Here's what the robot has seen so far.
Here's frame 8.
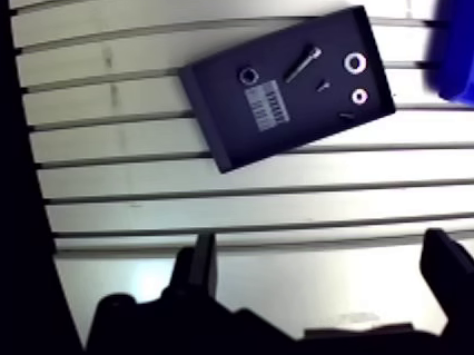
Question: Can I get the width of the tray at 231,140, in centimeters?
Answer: ~12.9 cm.

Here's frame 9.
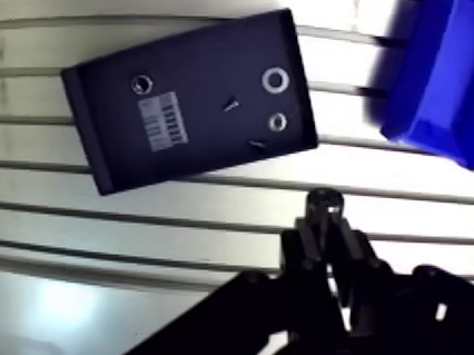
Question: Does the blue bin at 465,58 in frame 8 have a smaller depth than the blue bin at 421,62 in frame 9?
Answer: No.

